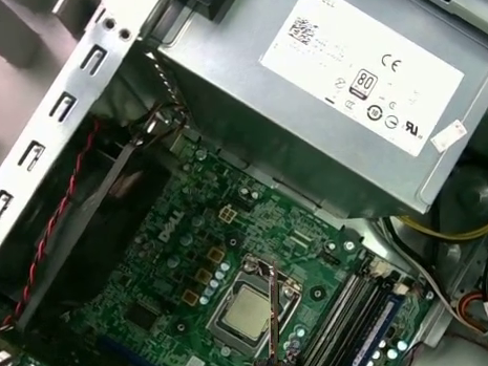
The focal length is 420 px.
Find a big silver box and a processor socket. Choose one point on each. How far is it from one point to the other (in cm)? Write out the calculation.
Big silver box: pixel (283, 129), depth ≈ 17.7 cm
Processor socket: pixel (238, 323), depth ≈ 30.7 cm
Gap across the image ≈ 12.0 cm
Depth gap = 30.7 − 17.7 = 13.0 cm
Distance = √(gap across the image² + depth gap²) = √(12.0² + 13.0²) = 17.7 cm
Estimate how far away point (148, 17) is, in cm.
16.3
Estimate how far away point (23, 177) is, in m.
0.157
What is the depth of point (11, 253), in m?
0.170
